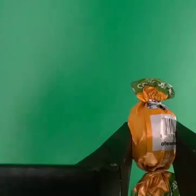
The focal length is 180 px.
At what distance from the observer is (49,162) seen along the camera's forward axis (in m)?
0.199

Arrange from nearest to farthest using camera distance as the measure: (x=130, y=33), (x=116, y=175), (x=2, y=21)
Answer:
(x=116, y=175) < (x=2, y=21) < (x=130, y=33)

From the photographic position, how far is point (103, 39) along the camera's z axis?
0.210 metres

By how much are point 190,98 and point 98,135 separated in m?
0.146

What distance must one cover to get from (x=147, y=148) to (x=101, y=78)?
14.0 cm

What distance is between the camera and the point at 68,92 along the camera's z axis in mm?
202

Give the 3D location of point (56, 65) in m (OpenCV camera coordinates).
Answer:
(-0.043, -0.035, 0.198)

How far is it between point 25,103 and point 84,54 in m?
0.080

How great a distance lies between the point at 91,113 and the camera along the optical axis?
0.208 m

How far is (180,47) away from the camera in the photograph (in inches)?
9.27

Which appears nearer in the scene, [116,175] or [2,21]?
[116,175]

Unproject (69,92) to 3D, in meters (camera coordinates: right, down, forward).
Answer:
(-0.030, -0.006, 0.202)

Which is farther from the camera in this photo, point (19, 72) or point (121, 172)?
point (19, 72)

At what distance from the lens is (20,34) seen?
19.0 cm

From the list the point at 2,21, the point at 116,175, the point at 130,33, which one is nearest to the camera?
the point at 116,175

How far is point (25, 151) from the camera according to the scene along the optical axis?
0.636ft

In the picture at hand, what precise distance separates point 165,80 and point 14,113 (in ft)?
0.602

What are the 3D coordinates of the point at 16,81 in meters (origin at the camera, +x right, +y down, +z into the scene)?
(-0.080, -0.016, 0.190)

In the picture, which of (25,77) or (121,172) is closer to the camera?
(121,172)

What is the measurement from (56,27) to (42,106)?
8.5 cm

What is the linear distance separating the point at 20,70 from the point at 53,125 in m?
0.065

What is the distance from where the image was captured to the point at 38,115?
0.196 meters

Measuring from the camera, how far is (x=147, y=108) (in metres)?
0.088
